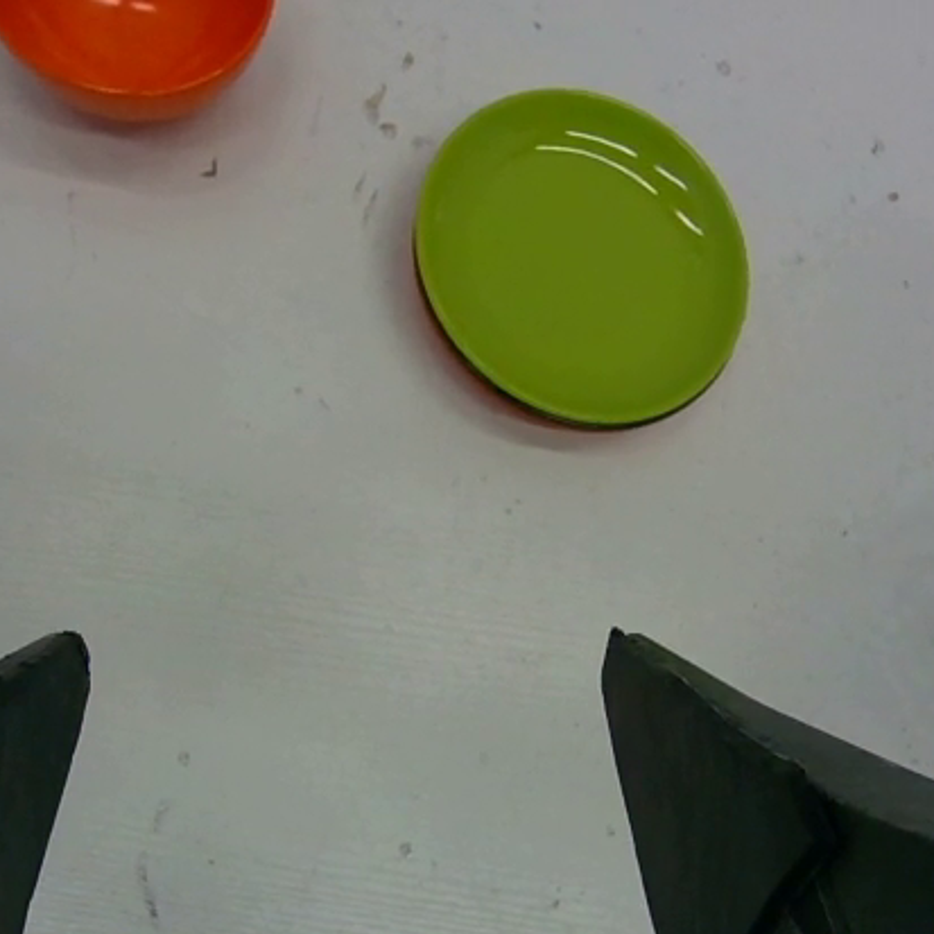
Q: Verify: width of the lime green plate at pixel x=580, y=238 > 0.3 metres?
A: No.
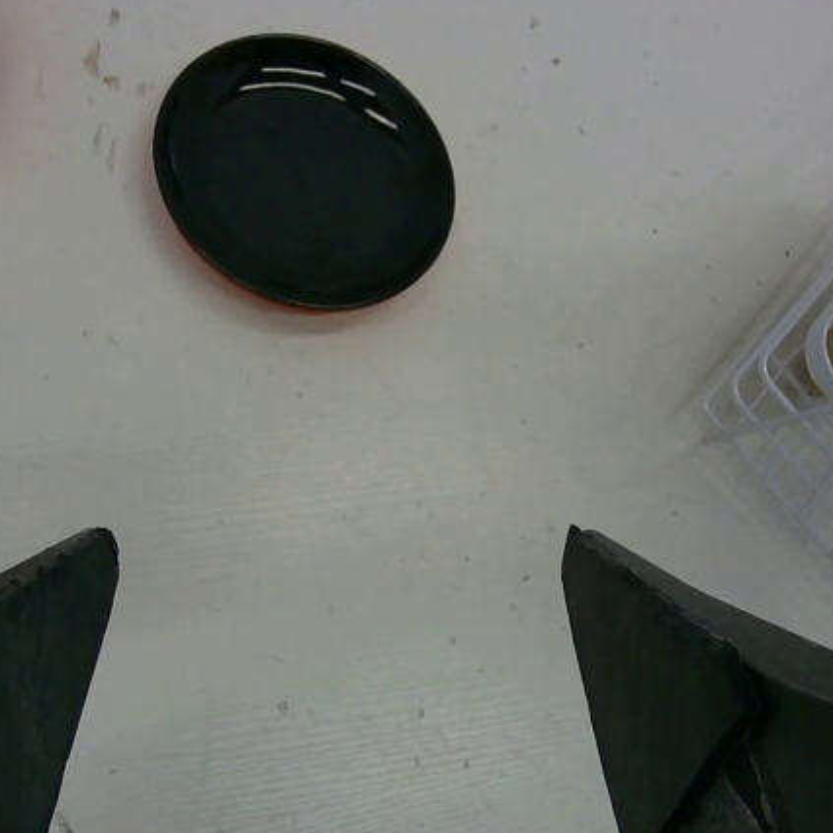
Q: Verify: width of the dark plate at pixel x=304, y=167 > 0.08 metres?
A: Yes.
